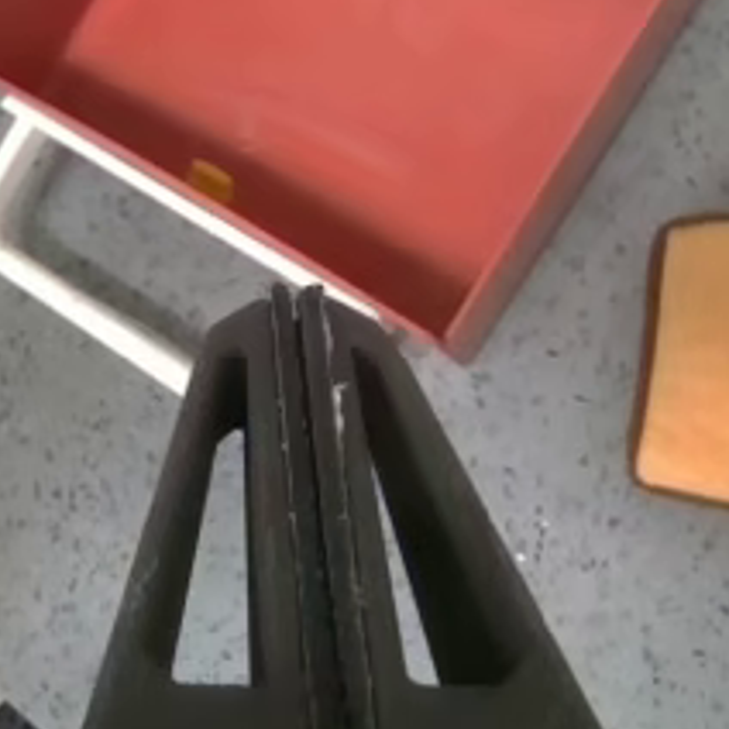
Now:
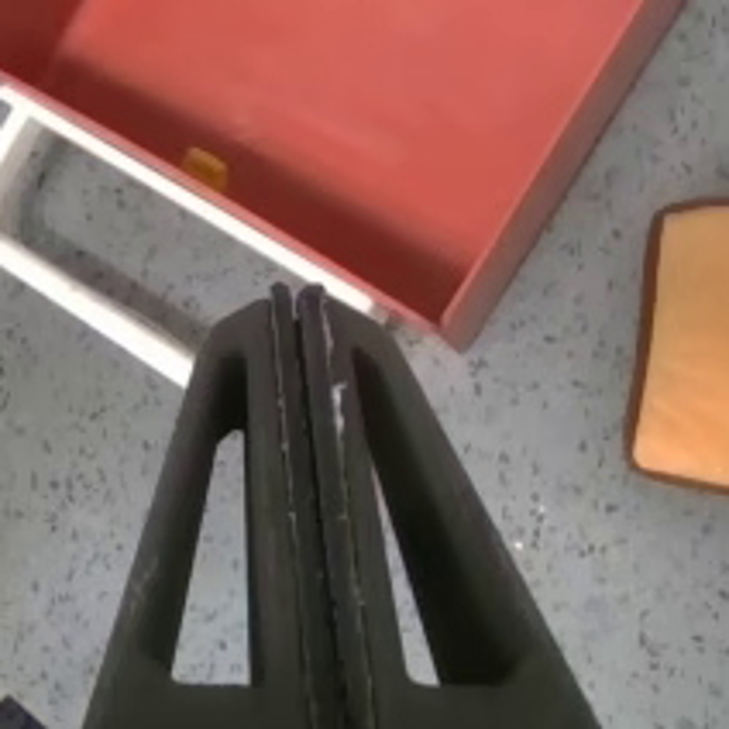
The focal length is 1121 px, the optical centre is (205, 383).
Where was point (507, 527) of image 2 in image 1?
[510, 539]
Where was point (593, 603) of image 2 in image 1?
[595, 618]
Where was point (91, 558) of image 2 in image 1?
[93, 569]
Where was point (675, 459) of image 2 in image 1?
[678, 473]
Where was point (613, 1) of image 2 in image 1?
[618, 15]
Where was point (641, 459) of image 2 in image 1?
[643, 473]
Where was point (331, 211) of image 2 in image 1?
[335, 223]
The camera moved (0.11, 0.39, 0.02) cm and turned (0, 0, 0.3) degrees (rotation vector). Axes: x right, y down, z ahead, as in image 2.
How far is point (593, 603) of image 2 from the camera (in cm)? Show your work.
Match in image 1: (595, 618)
Lens distortion: small
With the camera's turn undone = (595, 618) rotated by (0, 0, -0.3) degrees = (596, 616)
Disparity in y = 616 - 603 = 13 px
Pixels from centre = 616 - 383 = 233 px
Depth = (focal length * move down - pixels from centre * move ahead) / disparity = (1121 * 0.39 - 233 * 0.02) / 13 = (437.19 - 4.66) / 13 = 432.53 / 13 = 33.3 cm
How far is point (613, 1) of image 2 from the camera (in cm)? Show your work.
Match in image 1: (618, 15)
Lens distortion: small
With the camera's turn undone = (618, 15) rotated by (0, 0, -0.3) degrees = (616, 13)
Disparity in y = 13 - 1 = 12 px
Pixels from centre = 13 - 383 = -370 px
Depth = (focal length * move down - pixels from centre * move ahead) / disparity = (1121 * 0.39 - (-370) * 0.02) / 12 = (437.19 - (-7.4)) / 12 = 444.59 / 12 = 37.0 cm
